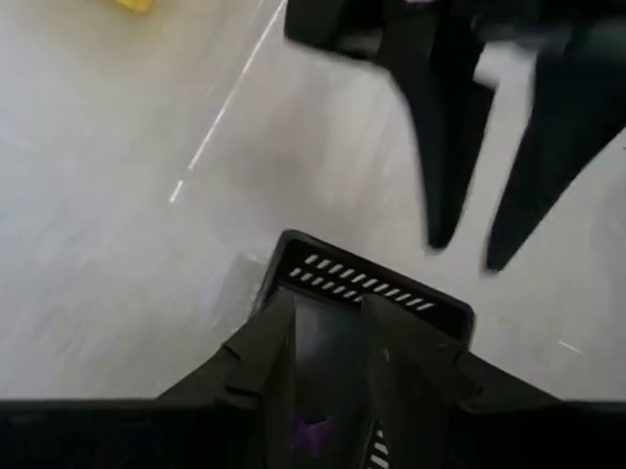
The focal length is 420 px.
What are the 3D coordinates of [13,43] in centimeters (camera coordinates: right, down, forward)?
(-16.9, -10.8, 22.9)

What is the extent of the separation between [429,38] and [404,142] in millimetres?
155

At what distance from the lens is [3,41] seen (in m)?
0.23

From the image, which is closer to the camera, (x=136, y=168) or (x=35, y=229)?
(x=35, y=229)

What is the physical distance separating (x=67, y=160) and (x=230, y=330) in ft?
0.43

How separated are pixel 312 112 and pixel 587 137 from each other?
0.582 ft

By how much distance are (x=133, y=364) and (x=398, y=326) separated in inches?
7.06

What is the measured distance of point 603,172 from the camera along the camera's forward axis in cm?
35.0

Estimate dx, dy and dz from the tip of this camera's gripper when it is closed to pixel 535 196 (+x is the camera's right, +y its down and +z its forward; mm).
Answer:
(67, -33, 30)

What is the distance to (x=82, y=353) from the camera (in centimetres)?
21.0

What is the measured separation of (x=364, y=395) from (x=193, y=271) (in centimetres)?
12.3

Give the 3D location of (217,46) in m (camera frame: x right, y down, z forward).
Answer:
(-0.062, -0.121, 0.267)

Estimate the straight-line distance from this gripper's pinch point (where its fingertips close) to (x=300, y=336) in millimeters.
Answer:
141

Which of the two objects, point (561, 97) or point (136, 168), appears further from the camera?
point (136, 168)

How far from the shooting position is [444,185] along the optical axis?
160mm

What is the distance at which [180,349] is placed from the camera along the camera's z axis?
8.88 inches

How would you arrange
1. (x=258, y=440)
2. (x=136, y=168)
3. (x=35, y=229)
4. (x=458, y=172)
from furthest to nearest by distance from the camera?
(x=136, y=168) > (x=35, y=229) > (x=458, y=172) > (x=258, y=440)

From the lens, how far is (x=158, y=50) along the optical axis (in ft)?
0.83

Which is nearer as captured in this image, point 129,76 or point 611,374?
point 129,76

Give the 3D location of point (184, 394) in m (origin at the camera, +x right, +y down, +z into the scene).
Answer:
(-0.018, 0.022, 0.057)

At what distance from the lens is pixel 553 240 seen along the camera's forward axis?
0.32 metres

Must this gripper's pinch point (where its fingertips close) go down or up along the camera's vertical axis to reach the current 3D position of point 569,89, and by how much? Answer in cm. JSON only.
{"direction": "up", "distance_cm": 6.2}

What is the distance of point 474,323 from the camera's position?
22.3cm

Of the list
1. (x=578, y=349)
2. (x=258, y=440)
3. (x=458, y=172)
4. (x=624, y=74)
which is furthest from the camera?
(x=578, y=349)

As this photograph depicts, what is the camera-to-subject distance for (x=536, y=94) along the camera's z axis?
0.434ft

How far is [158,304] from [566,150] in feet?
0.65

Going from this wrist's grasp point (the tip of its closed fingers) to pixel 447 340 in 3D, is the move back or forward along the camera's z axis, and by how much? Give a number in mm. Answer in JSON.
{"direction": "back", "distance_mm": 30}
